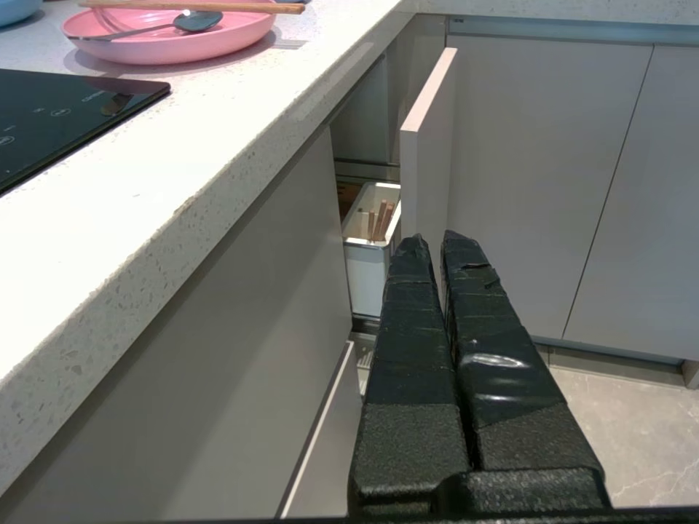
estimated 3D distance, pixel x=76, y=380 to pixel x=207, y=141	15.9 cm
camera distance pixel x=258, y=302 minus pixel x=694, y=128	-29.6 cm
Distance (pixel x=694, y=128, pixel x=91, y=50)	79.7 cm
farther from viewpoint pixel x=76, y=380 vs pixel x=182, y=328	pixel x=182, y=328
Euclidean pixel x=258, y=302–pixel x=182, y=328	10.0 cm
